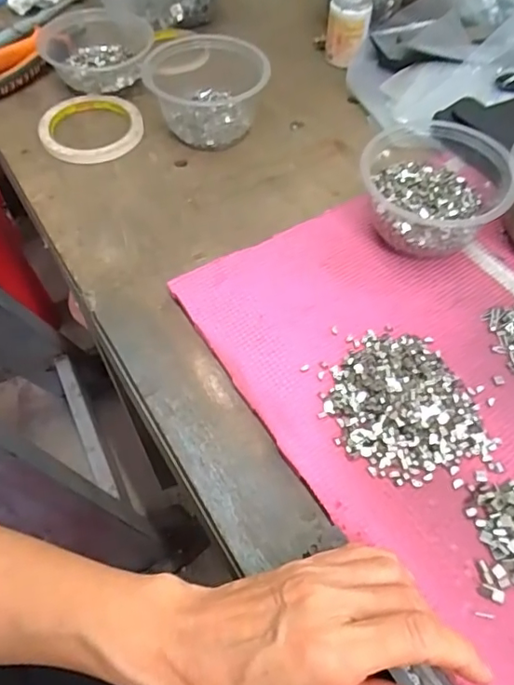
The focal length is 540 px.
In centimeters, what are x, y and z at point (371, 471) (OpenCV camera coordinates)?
(7.1, 8.0, 33.8)

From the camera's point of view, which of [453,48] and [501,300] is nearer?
[501,300]

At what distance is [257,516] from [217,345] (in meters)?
0.121

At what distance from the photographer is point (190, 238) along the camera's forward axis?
458mm

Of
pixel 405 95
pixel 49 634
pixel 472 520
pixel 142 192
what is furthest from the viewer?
pixel 405 95

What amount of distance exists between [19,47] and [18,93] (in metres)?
0.050

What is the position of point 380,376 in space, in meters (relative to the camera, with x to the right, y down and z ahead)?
(0.083, 0.023, 0.363)

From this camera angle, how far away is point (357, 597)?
25.0cm

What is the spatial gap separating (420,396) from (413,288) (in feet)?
0.338

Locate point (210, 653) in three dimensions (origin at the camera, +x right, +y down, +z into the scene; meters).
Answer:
(-0.020, 0.138, 0.244)

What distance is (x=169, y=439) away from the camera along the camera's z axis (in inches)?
14.15

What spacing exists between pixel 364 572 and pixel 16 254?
1.287 m

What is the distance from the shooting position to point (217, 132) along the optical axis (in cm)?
52.2

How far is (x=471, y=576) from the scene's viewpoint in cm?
30.6

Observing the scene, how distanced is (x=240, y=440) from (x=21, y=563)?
14.3cm

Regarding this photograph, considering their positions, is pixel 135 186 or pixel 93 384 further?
pixel 93 384

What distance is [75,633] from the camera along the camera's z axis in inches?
10.20

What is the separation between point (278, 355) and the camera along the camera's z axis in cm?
38.5

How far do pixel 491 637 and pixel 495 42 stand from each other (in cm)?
57.8

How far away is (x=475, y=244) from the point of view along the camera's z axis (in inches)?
17.19

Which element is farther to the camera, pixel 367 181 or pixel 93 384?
pixel 93 384

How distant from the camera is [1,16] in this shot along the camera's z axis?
64.1 centimetres

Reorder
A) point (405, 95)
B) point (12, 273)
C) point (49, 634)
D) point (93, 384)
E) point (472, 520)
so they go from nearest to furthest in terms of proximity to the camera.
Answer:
1. point (49, 634)
2. point (472, 520)
3. point (405, 95)
4. point (93, 384)
5. point (12, 273)
